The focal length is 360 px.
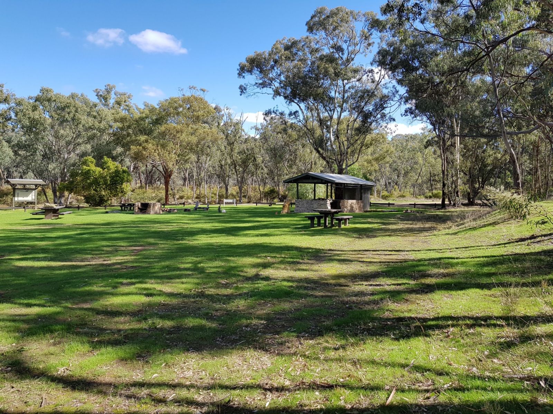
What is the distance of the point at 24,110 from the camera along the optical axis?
133 ft

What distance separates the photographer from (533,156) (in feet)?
130

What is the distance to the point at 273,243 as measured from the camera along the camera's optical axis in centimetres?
1204

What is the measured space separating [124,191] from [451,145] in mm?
32097

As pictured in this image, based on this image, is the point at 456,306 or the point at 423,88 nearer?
the point at 456,306

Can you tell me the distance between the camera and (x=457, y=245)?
10.5 meters

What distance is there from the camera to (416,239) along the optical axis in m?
12.9

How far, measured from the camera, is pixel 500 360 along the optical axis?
3564mm

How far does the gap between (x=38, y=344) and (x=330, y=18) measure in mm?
34414

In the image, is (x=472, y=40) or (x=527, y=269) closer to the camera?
(x=527, y=269)

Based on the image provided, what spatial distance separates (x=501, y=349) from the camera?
148 inches

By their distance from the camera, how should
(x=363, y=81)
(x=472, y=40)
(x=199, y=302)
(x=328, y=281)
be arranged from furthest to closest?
(x=363, y=81) → (x=472, y=40) → (x=328, y=281) → (x=199, y=302)

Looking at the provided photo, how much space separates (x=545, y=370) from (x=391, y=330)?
5.29 feet

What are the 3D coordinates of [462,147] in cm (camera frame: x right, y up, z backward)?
(2035, 652, -3959)

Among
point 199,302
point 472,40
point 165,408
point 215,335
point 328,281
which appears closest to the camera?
point 165,408

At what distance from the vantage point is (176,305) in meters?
5.74

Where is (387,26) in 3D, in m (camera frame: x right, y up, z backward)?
(9.14, 14.95, -29.88)

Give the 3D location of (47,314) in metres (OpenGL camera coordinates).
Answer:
(-3.29, -1.54, -5.21)

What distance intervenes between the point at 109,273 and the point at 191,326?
3.89 meters

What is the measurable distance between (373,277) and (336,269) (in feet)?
3.47

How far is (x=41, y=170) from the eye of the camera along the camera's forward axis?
149 feet

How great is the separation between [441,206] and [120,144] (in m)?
40.3

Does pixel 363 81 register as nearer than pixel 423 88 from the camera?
No
